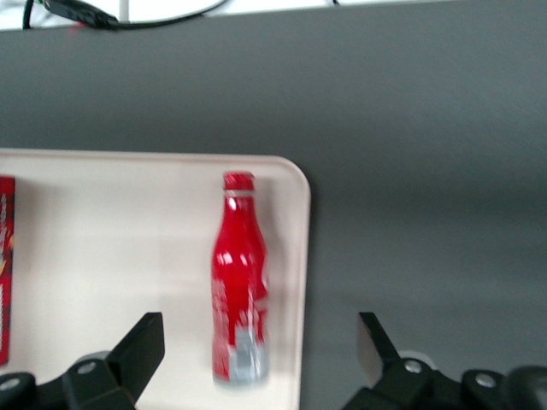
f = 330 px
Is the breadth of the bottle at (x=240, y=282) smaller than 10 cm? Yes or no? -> Yes
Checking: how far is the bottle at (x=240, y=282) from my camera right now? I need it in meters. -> 0.287 m
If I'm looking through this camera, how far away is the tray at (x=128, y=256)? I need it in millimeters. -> 351 mm
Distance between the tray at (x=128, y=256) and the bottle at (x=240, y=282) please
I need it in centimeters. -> 14.3 cm
